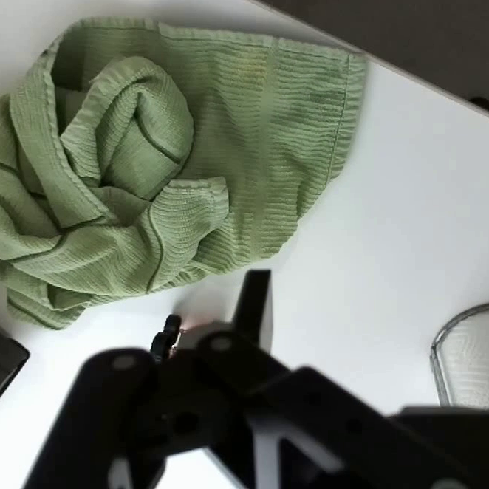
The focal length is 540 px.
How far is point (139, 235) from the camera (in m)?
0.428
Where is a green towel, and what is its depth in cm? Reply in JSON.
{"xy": [125, 179], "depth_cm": 42.3}
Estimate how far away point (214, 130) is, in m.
0.420
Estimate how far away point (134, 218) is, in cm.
43.4
